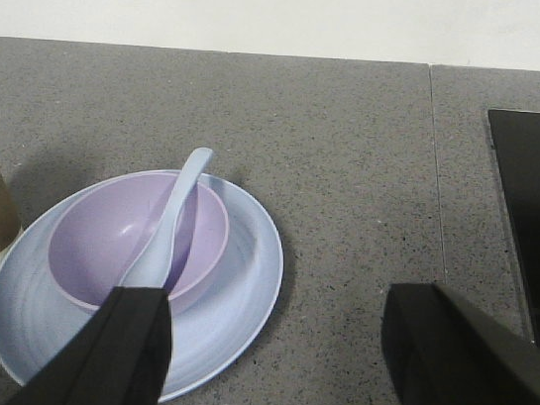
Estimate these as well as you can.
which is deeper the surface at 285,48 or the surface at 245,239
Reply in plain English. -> I think the surface at 285,48.
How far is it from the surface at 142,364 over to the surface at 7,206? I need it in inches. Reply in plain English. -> 15.5 inches or so.
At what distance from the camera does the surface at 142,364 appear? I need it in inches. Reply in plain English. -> About 3.5 inches from the camera.
